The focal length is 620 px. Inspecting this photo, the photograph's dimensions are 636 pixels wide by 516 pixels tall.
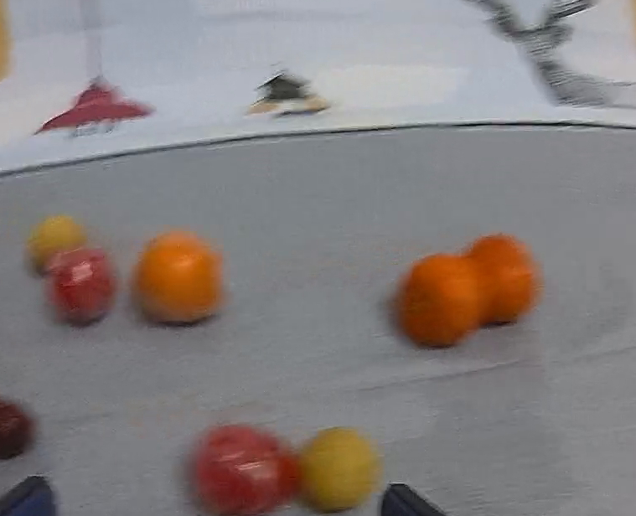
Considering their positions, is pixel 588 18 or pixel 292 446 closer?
pixel 292 446

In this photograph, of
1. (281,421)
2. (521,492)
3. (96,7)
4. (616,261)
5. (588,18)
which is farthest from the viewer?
(588,18)

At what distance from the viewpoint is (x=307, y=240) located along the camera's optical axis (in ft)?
0.989

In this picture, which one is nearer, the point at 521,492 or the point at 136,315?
the point at 521,492

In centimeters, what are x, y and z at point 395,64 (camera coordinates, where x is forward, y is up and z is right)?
(47.0, 15.0, 6.2)

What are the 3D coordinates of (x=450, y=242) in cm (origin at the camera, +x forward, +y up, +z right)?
(30.3, 0.9, 6.5)

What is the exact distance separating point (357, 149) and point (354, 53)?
13.3cm

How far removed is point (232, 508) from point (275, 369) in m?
0.065

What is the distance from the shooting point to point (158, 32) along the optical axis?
0.448 metres

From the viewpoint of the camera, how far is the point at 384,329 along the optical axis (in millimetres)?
253

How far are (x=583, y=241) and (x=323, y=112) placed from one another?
0.621 feet

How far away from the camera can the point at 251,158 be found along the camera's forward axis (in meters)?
0.366

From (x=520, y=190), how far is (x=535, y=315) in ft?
0.355

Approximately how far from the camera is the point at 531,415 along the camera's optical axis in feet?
0.711

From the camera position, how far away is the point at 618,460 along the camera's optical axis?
199mm

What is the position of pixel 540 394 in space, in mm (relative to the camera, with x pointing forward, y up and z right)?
(225, -49, 86)

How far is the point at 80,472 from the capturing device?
0.625 ft

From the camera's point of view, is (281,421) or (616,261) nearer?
(281,421)

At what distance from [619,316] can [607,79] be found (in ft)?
1.032

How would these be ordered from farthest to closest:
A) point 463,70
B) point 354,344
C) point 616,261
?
point 463,70 → point 616,261 → point 354,344

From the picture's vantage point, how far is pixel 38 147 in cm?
38.4

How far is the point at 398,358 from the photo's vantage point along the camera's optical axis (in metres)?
0.240

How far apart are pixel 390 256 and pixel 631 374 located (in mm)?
122
